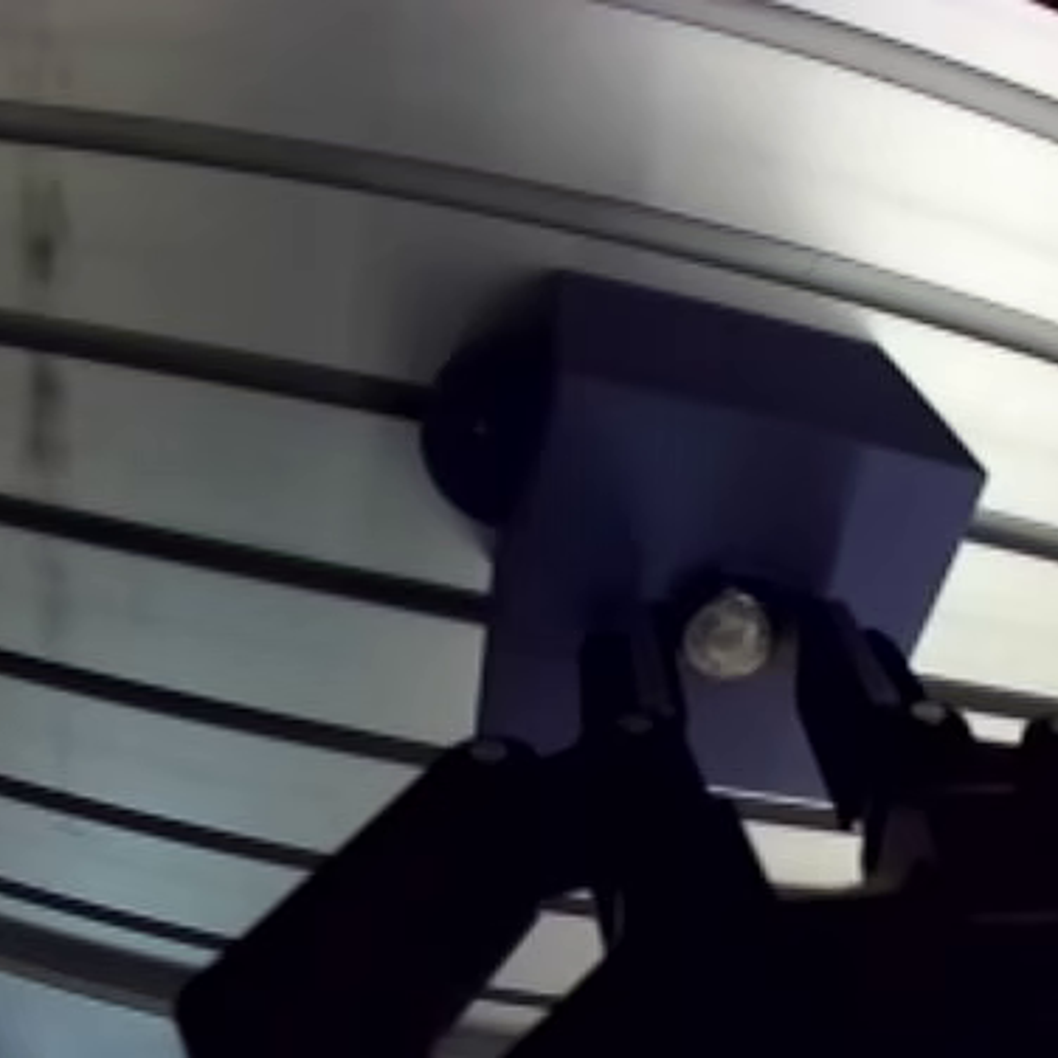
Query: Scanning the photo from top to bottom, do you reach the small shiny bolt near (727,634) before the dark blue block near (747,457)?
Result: no
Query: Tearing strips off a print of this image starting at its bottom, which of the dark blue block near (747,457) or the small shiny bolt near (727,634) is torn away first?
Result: the small shiny bolt
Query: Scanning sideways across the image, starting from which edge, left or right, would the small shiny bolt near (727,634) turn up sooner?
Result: right
